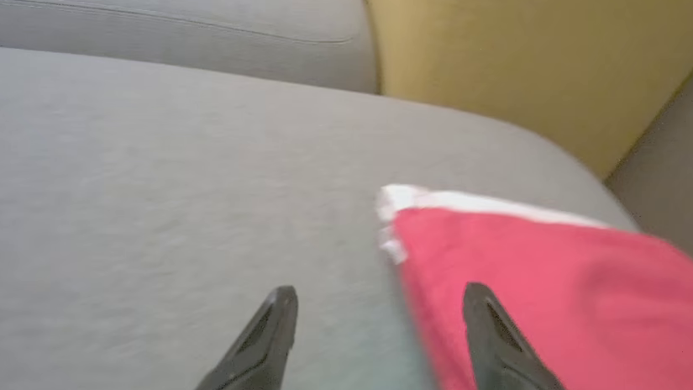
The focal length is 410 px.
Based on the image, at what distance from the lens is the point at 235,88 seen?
29.9 centimetres

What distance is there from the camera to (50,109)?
235mm

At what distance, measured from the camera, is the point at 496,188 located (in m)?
0.280

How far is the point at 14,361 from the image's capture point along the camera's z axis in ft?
0.421

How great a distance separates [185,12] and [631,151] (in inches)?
20.73

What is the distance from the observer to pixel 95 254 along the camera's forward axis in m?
0.166

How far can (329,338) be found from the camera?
0.160 m

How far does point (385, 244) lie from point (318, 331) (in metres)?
0.064

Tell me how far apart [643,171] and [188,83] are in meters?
0.497

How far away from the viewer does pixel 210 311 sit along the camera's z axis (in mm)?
158

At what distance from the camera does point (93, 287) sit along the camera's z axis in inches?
6.09

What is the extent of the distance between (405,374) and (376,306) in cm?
3.3

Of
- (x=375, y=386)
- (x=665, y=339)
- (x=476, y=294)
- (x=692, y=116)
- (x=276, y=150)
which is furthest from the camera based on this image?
(x=692, y=116)

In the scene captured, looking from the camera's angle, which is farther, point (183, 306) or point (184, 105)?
point (184, 105)

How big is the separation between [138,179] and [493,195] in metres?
0.208

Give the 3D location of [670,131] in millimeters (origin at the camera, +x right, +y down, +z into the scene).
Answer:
(365, -73, 453)

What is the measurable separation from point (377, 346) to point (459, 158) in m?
0.177

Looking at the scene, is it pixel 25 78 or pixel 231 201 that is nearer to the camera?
pixel 231 201

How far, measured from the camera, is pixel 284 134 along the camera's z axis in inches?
10.51

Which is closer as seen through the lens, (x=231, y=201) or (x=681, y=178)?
(x=231, y=201)

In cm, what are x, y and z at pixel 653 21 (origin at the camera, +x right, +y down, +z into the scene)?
(28.7, -16.3, 39.2)

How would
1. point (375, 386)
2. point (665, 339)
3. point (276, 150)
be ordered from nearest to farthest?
point (375, 386)
point (665, 339)
point (276, 150)

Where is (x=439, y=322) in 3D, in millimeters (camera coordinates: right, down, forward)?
(39, 52, 164)
